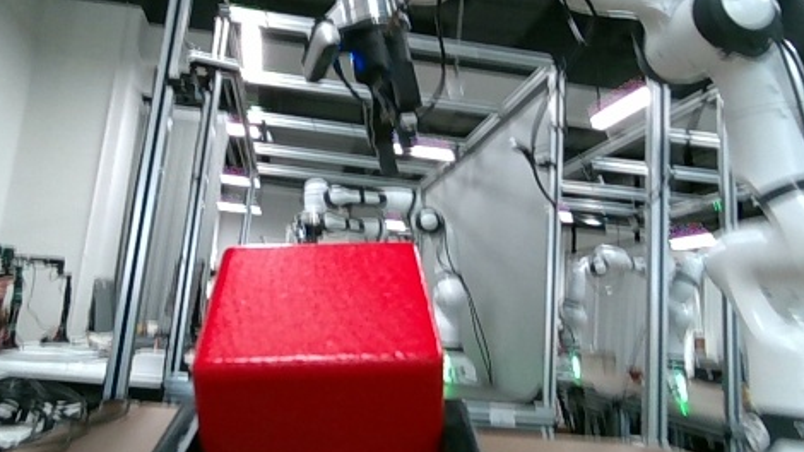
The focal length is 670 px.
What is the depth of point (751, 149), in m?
0.859
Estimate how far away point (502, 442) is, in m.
1.309
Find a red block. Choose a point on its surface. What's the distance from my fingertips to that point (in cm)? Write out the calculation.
Where the fingertips would meet: at (322, 432), depth: about 16.4 cm
Red block: at (317, 389), depth: about 13.1 cm
Forward = object depth - fingertip depth = 13.1 - 16.4 = -3.3 cm
Right of the fingertips: about 0.1 cm
Down from the fingertips: about -2.1 cm
Straight-line distance = sqrt(forward^2 + right^2 + down^2) = sqrt((-3.3)^2 + 0.1^2 + (-2.1)^2) = 3.9 cm
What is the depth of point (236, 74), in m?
1.501
